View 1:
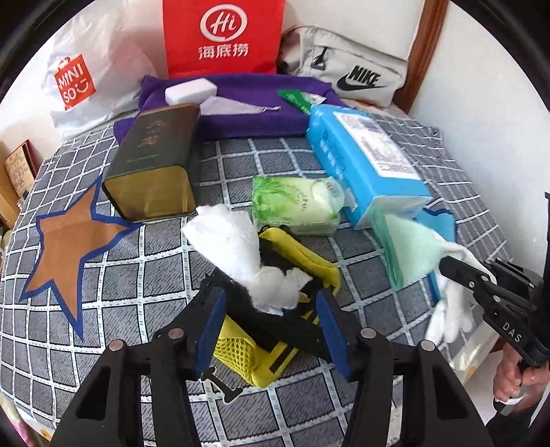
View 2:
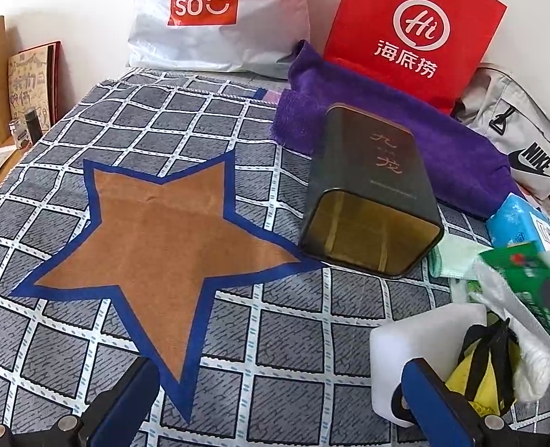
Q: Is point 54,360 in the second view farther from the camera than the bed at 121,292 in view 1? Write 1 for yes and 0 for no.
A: 0
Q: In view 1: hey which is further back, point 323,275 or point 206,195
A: Point 206,195.
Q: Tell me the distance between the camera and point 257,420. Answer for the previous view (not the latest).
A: Roughly 0.107 metres.
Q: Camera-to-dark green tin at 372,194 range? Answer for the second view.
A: Roughly 0.152 metres.
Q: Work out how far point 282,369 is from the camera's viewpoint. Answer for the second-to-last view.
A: Roughly 0.121 metres.
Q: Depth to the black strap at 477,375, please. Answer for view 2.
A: Roughly 0.103 metres.
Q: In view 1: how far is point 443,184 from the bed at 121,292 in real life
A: Roughly 0.475 metres.
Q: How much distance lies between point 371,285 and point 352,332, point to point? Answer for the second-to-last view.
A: Roughly 0.110 metres.
